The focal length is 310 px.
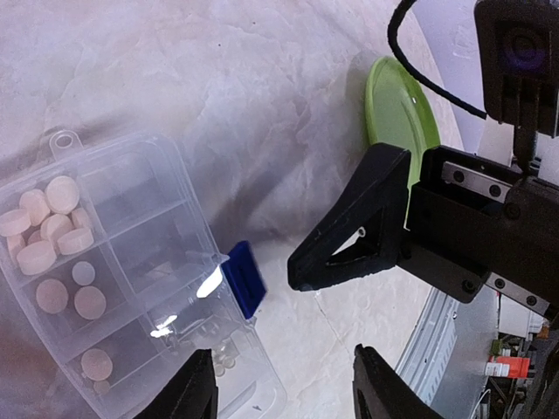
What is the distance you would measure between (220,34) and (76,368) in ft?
0.53

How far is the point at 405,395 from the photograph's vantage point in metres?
0.06

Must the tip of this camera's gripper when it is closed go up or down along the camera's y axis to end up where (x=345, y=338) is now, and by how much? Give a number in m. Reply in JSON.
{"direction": "down", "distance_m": 0.033}

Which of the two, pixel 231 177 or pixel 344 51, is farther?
pixel 344 51

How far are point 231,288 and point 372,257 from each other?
73mm

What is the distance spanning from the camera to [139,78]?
0.357 ft

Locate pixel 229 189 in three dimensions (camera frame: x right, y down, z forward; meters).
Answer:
(-0.023, -0.009, 0.136)

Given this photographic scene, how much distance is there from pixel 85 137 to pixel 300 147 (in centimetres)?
11.2

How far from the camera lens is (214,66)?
0.442 feet

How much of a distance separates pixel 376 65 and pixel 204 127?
154mm

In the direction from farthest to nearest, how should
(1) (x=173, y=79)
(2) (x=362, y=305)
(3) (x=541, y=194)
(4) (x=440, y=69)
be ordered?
(4) (x=440, y=69) → (2) (x=362, y=305) → (1) (x=173, y=79) → (3) (x=541, y=194)

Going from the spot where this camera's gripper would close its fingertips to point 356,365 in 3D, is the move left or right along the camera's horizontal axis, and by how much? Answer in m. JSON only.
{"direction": "right", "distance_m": 0.023}

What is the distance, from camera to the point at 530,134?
8.7 centimetres

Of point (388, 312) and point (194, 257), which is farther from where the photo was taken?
point (388, 312)

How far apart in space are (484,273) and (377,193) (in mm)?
66

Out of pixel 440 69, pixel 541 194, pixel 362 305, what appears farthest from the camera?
pixel 440 69

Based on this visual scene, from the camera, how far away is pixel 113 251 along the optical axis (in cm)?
9.7

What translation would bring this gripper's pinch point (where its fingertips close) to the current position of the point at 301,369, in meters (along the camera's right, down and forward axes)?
(0.011, 0.039, 0.063)

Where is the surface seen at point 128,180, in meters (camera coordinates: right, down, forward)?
(-0.056, -0.011, 0.105)

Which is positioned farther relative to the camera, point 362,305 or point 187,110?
point 362,305

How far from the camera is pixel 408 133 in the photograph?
267mm

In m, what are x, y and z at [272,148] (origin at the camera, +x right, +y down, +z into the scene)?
(-0.004, -0.031, 0.155)

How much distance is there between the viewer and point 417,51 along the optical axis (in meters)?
0.35

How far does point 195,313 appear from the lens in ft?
0.38

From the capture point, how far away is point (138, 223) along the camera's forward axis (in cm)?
10.5

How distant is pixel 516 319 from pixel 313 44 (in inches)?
32.84

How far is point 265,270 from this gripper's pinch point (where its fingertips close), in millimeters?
57
